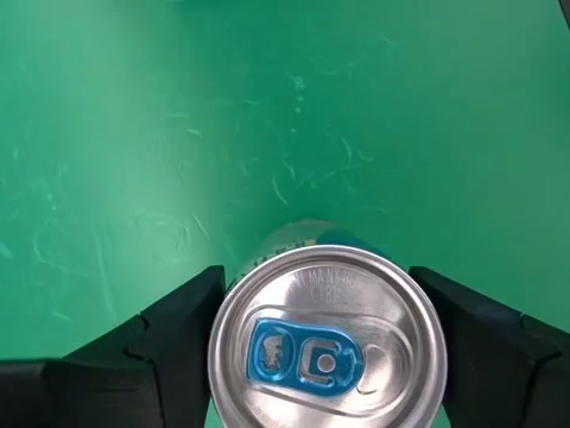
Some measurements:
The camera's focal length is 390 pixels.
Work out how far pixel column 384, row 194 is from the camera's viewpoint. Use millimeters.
243 millimeters
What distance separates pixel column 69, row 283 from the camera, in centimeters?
23 centimeters
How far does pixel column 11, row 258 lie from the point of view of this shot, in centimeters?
23 centimeters
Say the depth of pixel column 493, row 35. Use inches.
10 inches
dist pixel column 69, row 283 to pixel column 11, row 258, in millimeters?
38 millimeters
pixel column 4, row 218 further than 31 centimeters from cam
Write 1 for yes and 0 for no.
0
